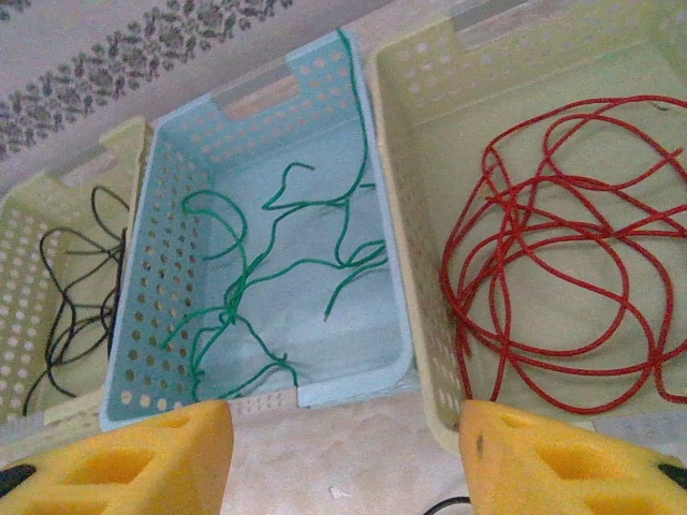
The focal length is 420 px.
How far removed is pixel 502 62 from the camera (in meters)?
0.330

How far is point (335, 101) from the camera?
1.294 ft

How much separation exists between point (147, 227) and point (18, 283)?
21.7cm

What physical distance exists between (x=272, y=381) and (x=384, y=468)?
4.19 inches

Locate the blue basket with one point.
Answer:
[145, 323]

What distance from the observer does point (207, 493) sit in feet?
0.255

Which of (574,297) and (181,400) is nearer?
(574,297)

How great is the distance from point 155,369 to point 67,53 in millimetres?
454

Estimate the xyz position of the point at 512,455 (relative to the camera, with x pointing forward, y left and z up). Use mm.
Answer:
(68, -27, -31)

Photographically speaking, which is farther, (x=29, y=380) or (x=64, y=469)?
(x=29, y=380)

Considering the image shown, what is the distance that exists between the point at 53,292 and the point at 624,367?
21.65 inches

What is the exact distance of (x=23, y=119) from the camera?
596 millimetres

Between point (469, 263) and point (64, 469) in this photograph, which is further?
point (469, 263)

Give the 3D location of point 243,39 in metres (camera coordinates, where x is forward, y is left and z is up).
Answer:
(0.531, 0.127, 0.283)

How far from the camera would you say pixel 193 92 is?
0.587 meters

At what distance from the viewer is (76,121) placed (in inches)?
23.93

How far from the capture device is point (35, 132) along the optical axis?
24.27 inches

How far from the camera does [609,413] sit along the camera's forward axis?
8.93 inches
